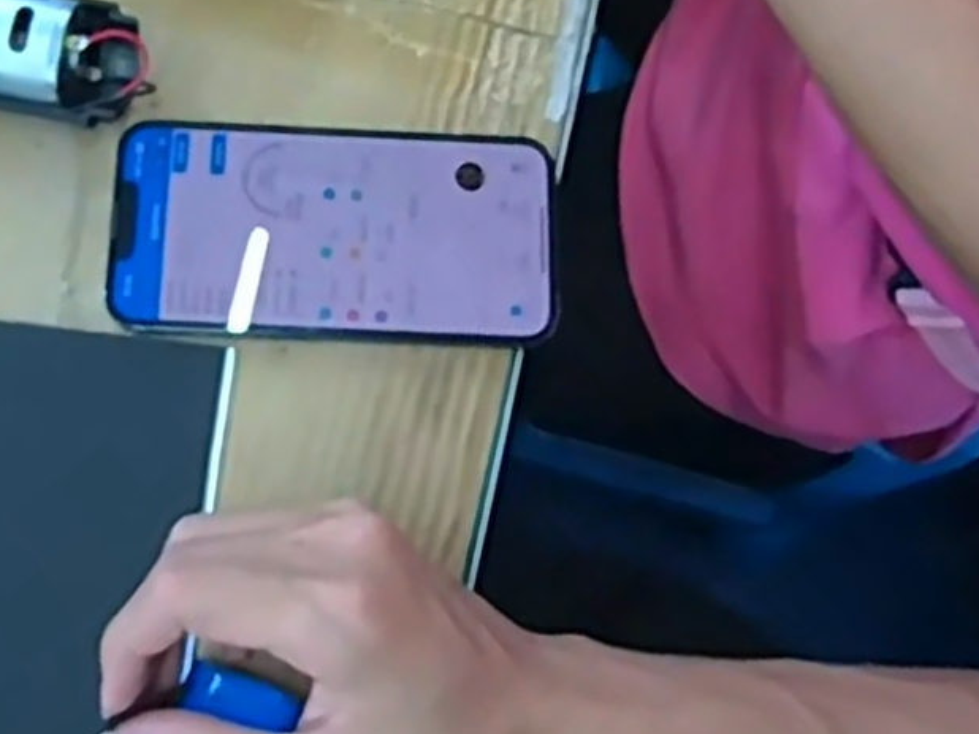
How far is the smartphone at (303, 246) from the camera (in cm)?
37.3
